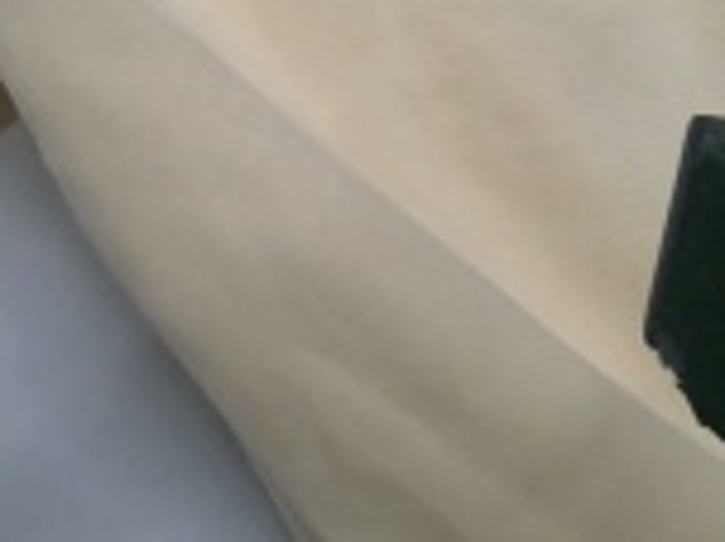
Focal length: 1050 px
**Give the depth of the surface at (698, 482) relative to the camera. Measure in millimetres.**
Somewhere near 130 mm.

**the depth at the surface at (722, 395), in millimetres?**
Looks like 96 mm.

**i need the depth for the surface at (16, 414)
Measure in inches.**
Estimated at 5.8 in.

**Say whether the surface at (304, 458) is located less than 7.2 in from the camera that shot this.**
Yes.

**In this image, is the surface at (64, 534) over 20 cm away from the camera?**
No.

